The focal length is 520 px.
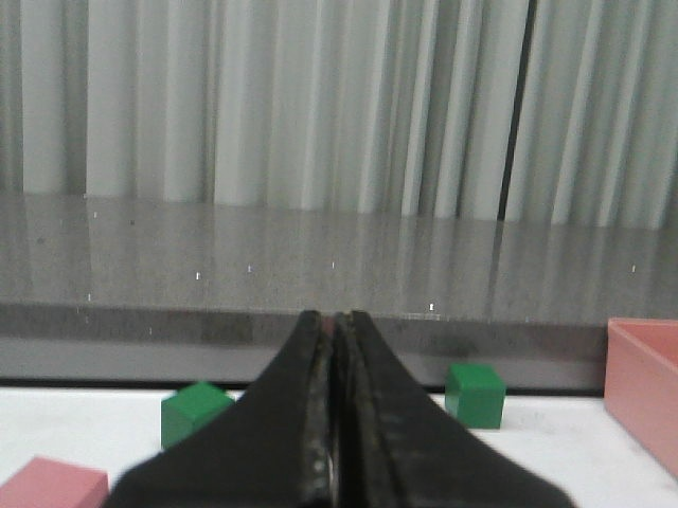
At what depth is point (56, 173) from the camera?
114.8cm

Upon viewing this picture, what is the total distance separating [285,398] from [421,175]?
116.2 cm

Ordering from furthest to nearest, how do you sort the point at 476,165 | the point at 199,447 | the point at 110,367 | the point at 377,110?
the point at 476,165 > the point at 377,110 > the point at 110,367 > the point at 199,447

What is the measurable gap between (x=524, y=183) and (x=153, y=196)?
0.863m

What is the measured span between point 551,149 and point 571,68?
184 mm

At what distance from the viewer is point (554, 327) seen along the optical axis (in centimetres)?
60.5

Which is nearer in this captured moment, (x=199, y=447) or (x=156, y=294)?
(x=199, y=447)

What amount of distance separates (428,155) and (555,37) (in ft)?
1.220

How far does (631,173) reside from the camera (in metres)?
1.280

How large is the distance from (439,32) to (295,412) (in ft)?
3.918

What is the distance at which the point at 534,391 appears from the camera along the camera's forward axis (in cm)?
63.9

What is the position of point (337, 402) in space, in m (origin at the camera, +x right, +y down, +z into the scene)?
(0.000, 0.036, 0.108)

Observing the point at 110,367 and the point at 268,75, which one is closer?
the point at 110,367

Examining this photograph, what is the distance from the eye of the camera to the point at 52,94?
3.636 ft

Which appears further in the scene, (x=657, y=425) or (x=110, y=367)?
(x=110, y=367)

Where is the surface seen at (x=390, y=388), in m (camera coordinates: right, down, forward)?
(0.008, 0.026, 0.085)

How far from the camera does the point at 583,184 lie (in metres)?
1.260

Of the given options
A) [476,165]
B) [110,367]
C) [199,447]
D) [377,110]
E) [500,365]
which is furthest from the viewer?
[476,165]

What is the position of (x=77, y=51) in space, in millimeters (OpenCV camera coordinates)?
(-554, -379, 1108)

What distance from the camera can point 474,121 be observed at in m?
1.211

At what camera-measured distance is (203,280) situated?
0.660 meters

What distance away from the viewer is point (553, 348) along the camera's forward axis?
2.011ft

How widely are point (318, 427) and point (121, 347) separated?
0.569 m
